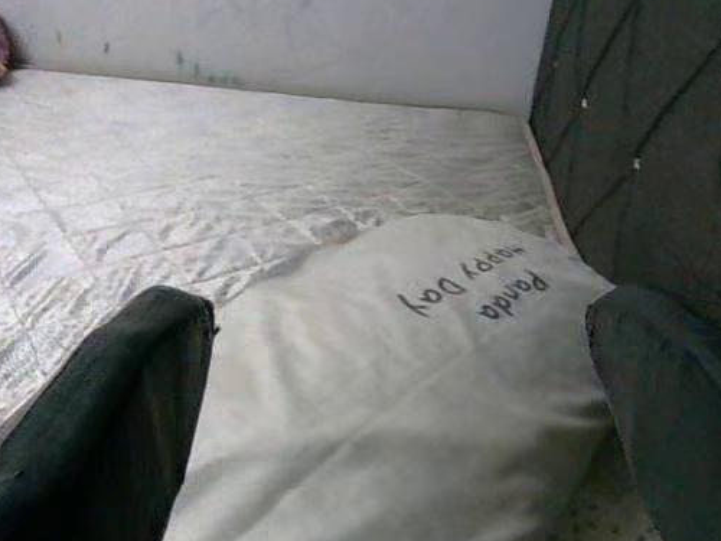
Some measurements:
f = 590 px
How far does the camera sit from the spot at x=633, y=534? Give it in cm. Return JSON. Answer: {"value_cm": 44.9}
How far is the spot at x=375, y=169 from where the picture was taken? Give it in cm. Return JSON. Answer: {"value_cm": 101.0}
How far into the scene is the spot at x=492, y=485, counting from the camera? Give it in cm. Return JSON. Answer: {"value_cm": 33.9}
